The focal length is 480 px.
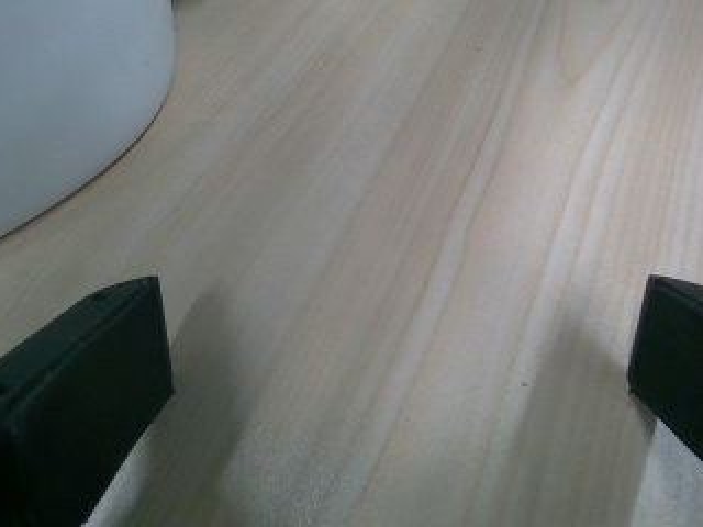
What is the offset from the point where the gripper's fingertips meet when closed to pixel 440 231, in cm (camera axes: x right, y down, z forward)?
(1.1, -1.4, 0.2)

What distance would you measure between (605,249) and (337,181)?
0.066m

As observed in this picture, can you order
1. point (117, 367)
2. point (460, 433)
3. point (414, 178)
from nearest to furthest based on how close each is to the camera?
point (117, 367), point (460, 433), point (414, 178)

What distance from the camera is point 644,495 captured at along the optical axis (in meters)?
0.088

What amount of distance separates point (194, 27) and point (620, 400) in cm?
15.4

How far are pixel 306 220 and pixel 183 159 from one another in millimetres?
38

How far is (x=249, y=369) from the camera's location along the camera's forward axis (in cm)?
9.8

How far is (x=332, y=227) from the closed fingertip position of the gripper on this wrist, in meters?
0.021

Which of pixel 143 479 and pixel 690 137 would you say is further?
pixel 690 137

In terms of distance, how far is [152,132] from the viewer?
12.7 centimetres

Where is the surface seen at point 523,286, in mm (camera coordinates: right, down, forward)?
(39, 5, 108)

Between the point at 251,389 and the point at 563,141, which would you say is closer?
the point at 251,389

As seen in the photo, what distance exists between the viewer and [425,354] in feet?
0.328

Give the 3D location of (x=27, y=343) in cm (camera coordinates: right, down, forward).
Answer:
(-4.3, 1.1, 6.2)

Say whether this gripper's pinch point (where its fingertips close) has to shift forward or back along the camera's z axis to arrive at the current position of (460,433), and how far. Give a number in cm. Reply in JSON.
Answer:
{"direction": "back", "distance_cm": 2.0}

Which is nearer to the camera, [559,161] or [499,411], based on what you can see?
[499,411]

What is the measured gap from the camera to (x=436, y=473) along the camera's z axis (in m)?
0.089

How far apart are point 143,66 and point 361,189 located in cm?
6.1

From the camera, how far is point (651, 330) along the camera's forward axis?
3.06 inches

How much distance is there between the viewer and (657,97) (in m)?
0.136

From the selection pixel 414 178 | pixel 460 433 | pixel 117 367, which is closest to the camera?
pixel 117 367

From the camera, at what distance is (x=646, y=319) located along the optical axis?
7.9 centimetres

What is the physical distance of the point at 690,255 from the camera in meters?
0.112

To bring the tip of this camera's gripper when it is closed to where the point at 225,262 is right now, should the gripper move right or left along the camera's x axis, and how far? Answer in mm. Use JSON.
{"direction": "left", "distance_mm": 39}

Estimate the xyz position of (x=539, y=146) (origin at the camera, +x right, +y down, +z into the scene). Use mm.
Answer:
(50, -31, 127)

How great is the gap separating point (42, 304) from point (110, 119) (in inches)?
1.79

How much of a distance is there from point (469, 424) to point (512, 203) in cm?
5.5
